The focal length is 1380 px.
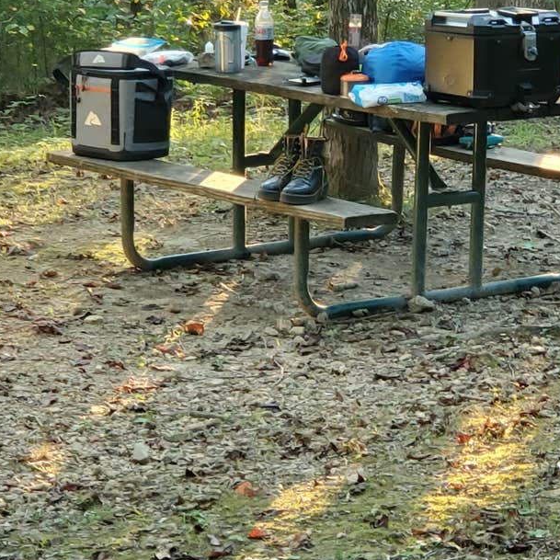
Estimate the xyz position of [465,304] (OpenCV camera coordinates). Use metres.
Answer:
(0.98, 0.13, 7.23)

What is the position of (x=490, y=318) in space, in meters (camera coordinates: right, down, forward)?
(1.07, 0.20, 6.98)

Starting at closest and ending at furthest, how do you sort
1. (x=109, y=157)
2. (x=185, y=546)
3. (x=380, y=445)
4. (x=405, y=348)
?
(x=185, y=546) → (x=380, y=445) → (x=405, y=348) → (x=109, y=157)

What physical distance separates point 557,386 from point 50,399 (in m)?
2.20

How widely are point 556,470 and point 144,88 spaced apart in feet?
11.8

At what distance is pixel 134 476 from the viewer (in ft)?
17.1

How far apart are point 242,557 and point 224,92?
1053 centimetres

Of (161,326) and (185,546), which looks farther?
(161,326)

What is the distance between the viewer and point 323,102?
7.14 metres

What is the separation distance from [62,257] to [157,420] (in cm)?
275

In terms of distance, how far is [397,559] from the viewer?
4.38 meters

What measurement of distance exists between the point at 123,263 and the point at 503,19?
274 centimetres

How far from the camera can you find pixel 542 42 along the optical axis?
6.93 m

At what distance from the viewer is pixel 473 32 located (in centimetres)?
662

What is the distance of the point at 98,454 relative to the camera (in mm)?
5416

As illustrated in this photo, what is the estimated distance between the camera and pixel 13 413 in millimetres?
5844

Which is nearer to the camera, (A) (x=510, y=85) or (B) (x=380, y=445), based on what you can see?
(B) (x=380, y=445)

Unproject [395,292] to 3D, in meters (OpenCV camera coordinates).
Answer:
(0.63, 0.07, 7.46)

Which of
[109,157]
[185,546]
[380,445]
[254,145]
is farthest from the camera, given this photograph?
[254,145]

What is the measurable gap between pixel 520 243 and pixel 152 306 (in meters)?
2.47

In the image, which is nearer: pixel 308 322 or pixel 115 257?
pixel 308 322

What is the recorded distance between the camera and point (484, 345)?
655cm

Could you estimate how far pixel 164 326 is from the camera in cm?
702
